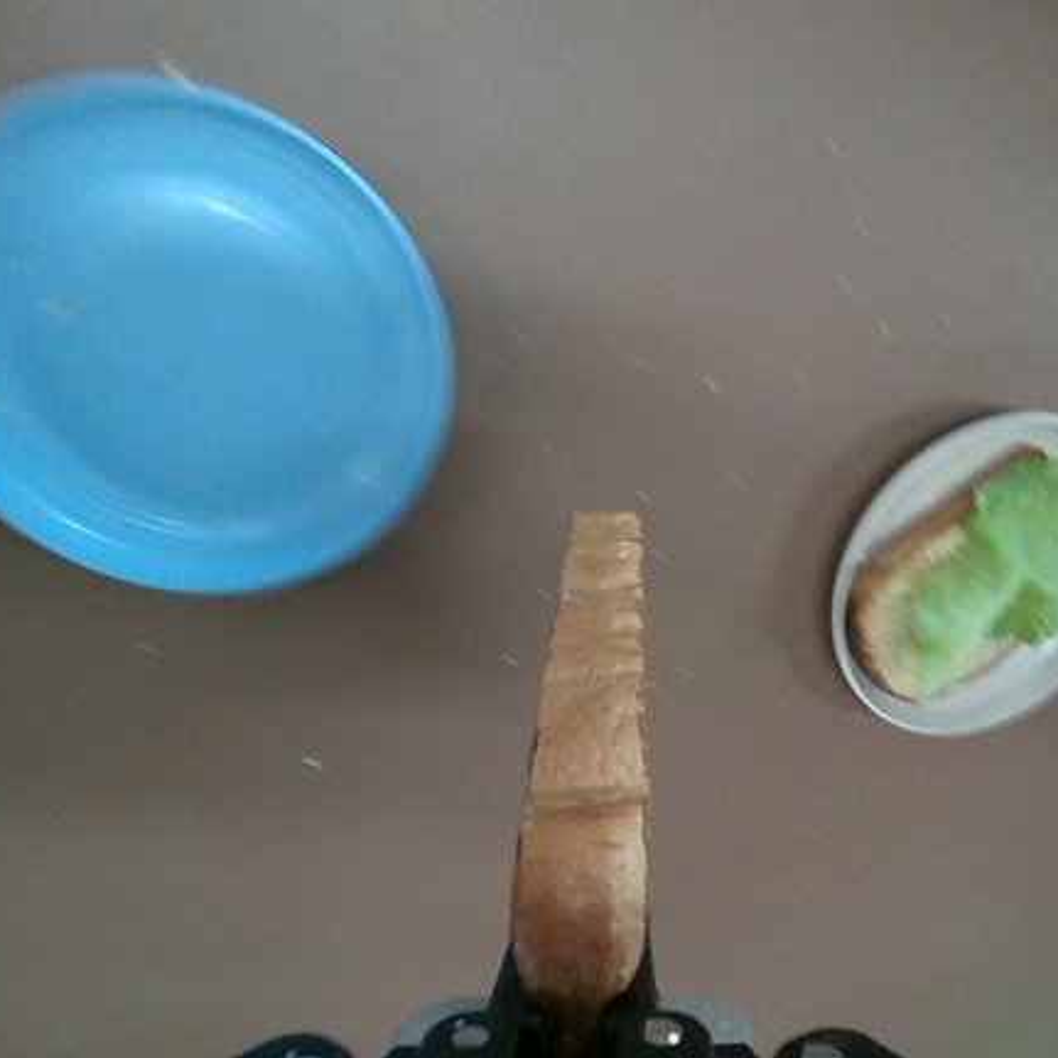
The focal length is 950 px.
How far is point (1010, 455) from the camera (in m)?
0.529
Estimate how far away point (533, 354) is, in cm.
43.7
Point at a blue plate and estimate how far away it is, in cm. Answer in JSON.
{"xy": [163, 330], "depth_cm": 38.2}
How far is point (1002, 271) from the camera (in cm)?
48.9
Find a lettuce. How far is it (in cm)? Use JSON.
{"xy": [1042, 533], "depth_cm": 53.8}
